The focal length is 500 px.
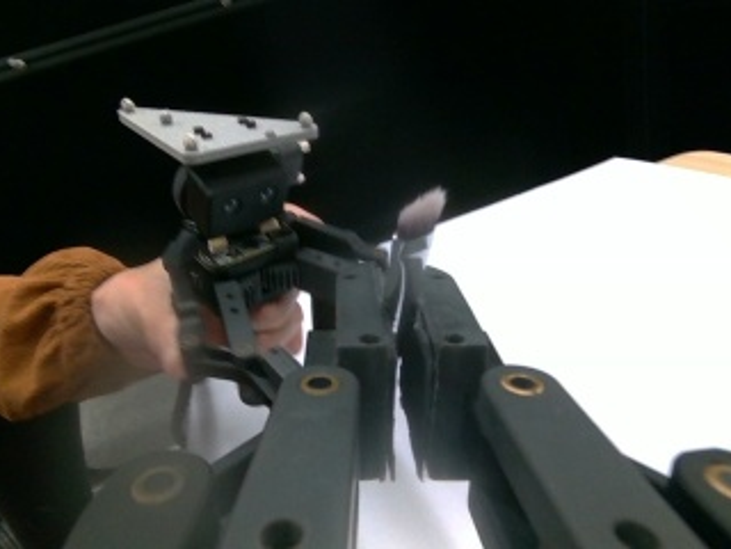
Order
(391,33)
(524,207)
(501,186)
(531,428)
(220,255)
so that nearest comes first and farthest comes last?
(531,428), (220,255), (524,207), (391,33), (501,186)

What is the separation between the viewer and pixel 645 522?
48mm

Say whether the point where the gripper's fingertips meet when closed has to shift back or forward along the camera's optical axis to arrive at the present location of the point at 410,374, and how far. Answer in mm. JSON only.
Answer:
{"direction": "back", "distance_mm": 24}

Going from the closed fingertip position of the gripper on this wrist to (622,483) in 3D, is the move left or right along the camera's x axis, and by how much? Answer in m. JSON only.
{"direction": "right", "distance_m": 0.023}

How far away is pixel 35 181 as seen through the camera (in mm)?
987

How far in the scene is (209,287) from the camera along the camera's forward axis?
8.61 inches

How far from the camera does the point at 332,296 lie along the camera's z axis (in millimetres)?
235

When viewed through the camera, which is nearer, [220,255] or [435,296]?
[435,296]

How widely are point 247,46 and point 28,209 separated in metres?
0.573

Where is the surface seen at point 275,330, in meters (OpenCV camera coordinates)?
(-0.048, 0.030, 0.262)

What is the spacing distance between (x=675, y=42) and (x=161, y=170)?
1.222 m

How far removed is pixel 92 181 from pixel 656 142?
137.2cm

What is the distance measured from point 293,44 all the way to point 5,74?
56.5 centimetres

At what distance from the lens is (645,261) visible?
0.372 m

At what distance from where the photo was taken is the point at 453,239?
1.630ft

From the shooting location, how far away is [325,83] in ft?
3.625

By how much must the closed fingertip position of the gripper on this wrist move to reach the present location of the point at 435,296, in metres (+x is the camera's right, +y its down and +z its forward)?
(0.008, -0.004, -0.021)

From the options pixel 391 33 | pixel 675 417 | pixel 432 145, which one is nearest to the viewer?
pixel 675 417

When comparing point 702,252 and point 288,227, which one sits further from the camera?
point 702,252

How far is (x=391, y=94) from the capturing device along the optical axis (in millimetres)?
1152

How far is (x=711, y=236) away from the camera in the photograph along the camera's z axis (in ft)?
1.240

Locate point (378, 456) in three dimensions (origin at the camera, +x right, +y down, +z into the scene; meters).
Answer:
(0.002, 0.030, 0.082)

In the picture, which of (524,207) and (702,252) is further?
(524,207)

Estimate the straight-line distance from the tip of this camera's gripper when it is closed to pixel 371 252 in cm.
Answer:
12.5

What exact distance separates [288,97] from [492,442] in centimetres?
112.2

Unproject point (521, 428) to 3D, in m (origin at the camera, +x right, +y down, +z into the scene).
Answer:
(0.019, 0.019, 0.062)

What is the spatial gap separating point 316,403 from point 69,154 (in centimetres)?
113.5
